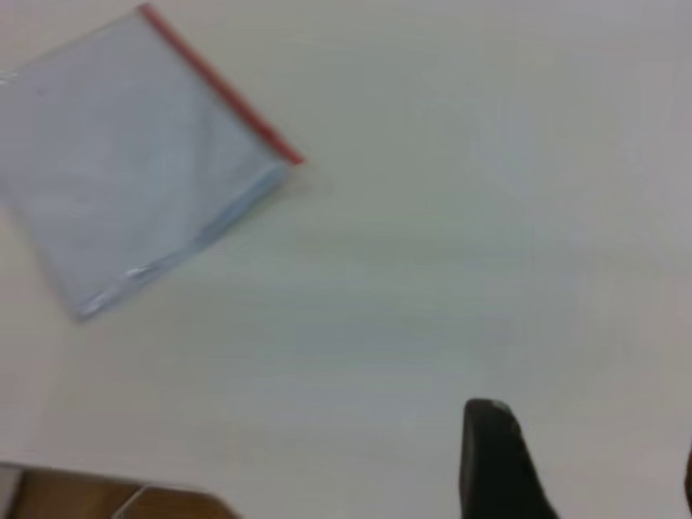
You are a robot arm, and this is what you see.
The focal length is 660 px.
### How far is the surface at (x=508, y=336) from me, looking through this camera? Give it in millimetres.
501

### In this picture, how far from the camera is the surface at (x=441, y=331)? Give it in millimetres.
507

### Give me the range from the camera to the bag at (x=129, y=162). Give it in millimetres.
613

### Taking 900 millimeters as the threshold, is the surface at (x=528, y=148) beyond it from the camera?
no

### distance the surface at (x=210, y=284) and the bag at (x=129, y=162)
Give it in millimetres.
159

